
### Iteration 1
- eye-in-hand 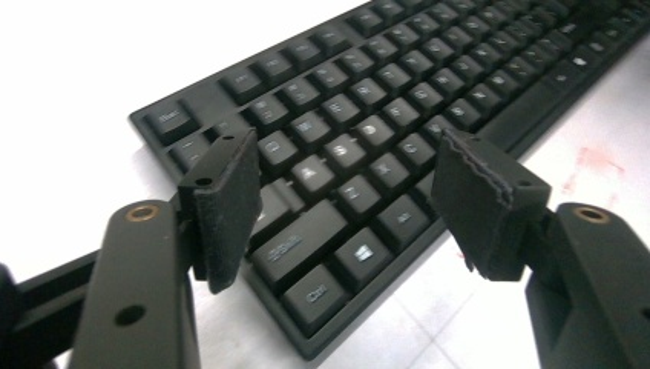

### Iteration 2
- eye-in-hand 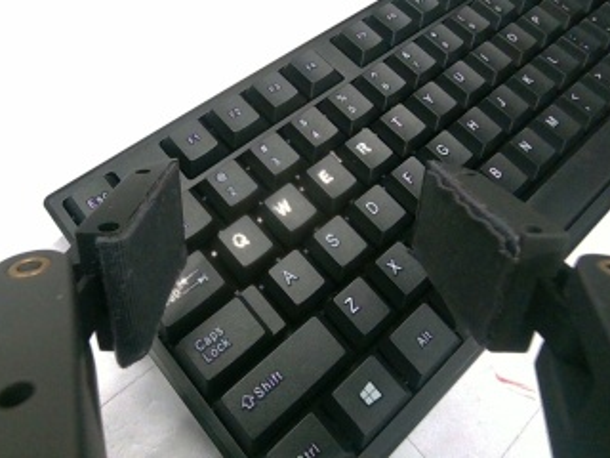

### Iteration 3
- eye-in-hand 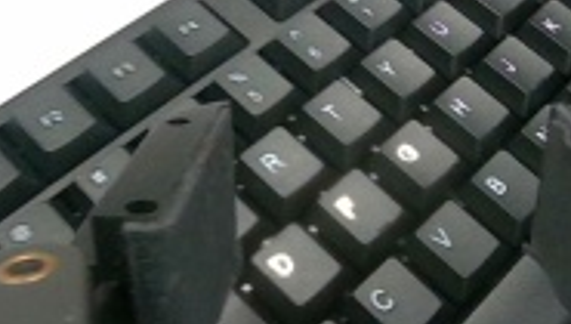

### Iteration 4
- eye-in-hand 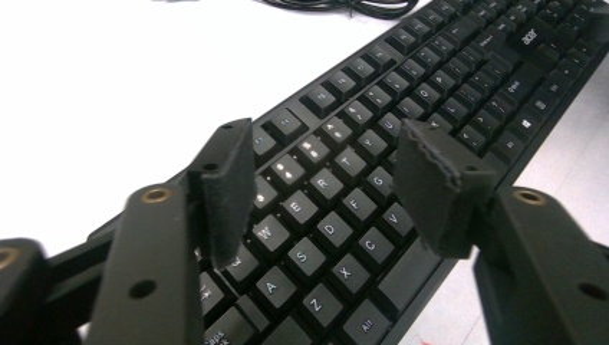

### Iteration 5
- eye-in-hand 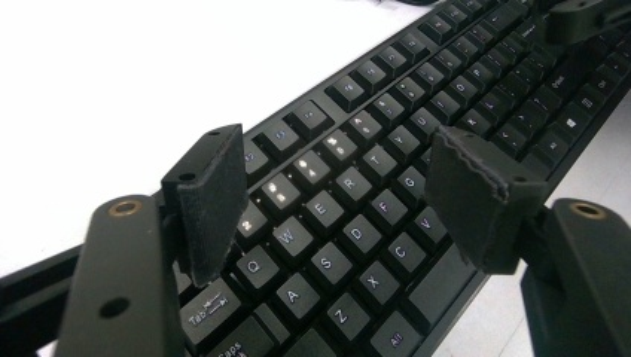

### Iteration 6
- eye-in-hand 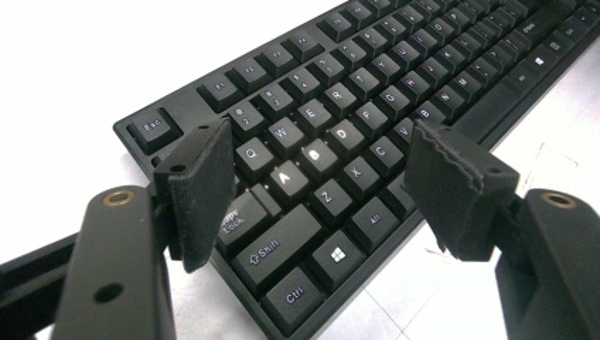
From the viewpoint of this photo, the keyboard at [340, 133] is 15 centimetres away.
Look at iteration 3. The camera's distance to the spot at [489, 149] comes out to 15 centimetres.
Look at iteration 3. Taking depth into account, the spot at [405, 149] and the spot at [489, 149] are 2 centimetres apart.
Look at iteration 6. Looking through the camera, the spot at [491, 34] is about 20 centimetres away.
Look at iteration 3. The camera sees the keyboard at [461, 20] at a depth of 17 centimetres.
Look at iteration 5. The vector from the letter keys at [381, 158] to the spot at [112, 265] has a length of 12 centimetres.
